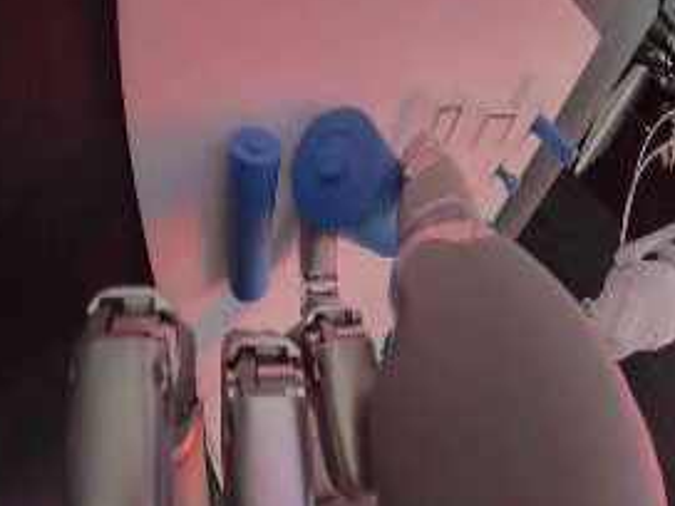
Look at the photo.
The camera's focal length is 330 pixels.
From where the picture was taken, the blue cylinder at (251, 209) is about 8.7 cm away.
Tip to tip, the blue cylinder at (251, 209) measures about 4.7 cm.
